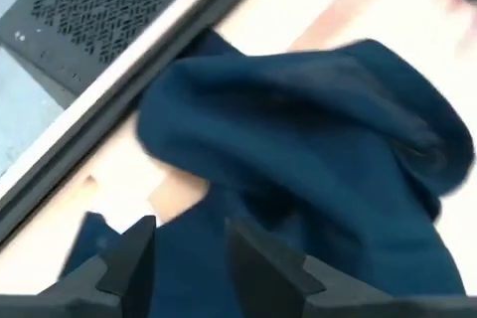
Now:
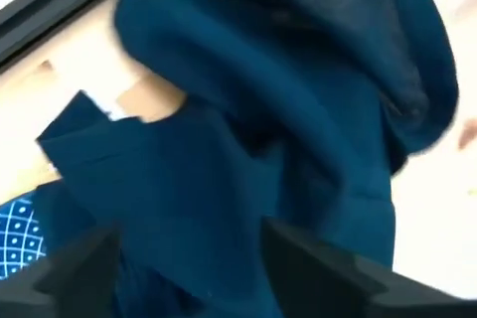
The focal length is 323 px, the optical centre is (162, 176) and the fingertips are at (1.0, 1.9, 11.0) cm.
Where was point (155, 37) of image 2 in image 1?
[171, 140]
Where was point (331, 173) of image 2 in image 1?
[350, 232]
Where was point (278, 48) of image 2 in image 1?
[276, 127]
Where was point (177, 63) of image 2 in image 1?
[193, 157]
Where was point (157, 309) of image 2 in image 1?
out of view
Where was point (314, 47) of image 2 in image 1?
[312, 117]
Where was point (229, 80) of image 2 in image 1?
[235, 165]
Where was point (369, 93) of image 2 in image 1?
[378, 147]
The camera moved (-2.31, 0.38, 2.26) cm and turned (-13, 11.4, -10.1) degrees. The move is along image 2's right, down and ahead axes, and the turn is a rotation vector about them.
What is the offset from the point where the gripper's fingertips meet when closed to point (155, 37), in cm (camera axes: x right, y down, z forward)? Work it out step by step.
Same point in image 1: (171, 140)
Lens distortion: small
Without the rotation = (171, 140) rotated by (13, -11.4, 10.1) degrees = (118, 58)
Disparity in x = 118 - 155 = -37 px
Pixels from centre = 118 - 162 = -44 px
Depth = (focal length · move right - pixels from centre · move ahead) / disparity = (323 · (-2.31) - (-44) · 2.26) / (-37) = (-746.13 - (-99.44)) / (-37) = -646.69 / (-37) = 17.5 cm
Right of the camera = (x - centre x) · depth / focal length = (155 - 162) · 17.5 / 323 = -0.4 cm
Down from the camera = (y - centre y) · depth / focal length = (37 - 176) · 17.5 / 323 = -7.5 cm
From the fingertips = (right, down, depth) - fingertips = (-0.4, -7.5, 17.5) - (1.0, 1.9, 11.0) = (-1.4, -9.4, 6.5) cm
Would closing now pinch that exact spot? no
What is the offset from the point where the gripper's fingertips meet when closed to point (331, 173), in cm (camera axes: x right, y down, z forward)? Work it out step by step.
Same point in image 1: (350, 232)
Lens distortion: small
Without the rotation = (350, 232) rotated by (13, -11.4, 10.1) degrees = (264, 180)
Disparity in x = 264 - 331 = -67 px
Pixels from centre = 264 - 162 = 102 px
Depth = (focal length · move right - pixels from centre · move ahead) / disparity = (323 · (-2.31) - 102 · 2.26) / (-67) = (-746.13 - 230.52) / (-67) = -976.65 / (-67) = 14.6 cm
Right of the camera = (x - centre x) · depth / focal length = (331 - 162) · 14.6 / 323 = 7.6 cm
Down from the camera = (y - centre y) · depth / focal length = (173 - 176) · 14.6 / 323 = -0.1 cm
From the fingertips = (right, down, depth) - fingertips = (7.6, -0.1, 14.6) - (1.0, 1.9, 11.0) = (6.6, -2.0, 3.6) cm
Would closing now pinch that exact spot? no
